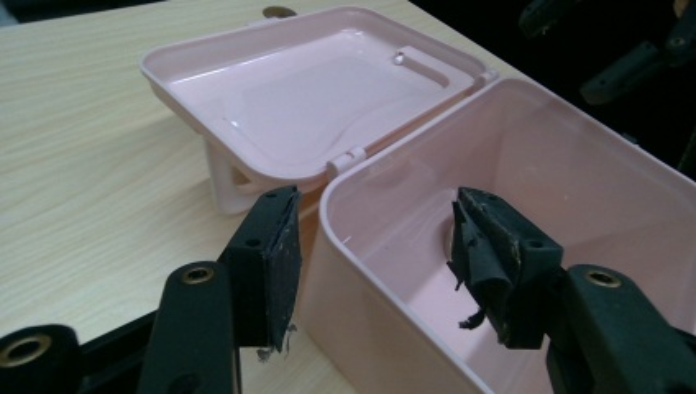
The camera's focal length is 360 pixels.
Operator: Please report the distance between the lens and the box wall at 370,279.
A: 2.5 inches B: 5.4 inches C: 24.7 inches D: 11.5 inches
Robot: B
Operator: Is the spot at pixel 30,76 in excess of 8.9 inches from the lens?
A: Yes B: No
Robot: A
Operator: Which has the lower depth value, the spot at pixel 215,219 or the spot at pixel 114,339?
A: the spot at pixel 114,339 B: the spot at pixel 215,219
Robot: A
Operator: Who is nearer to the camera, the spot at pixel 27,145 or the spot at pixel 100,18?
A: the spot at pixel 27,145 B: the spot at pixel 100,18
Robot: A
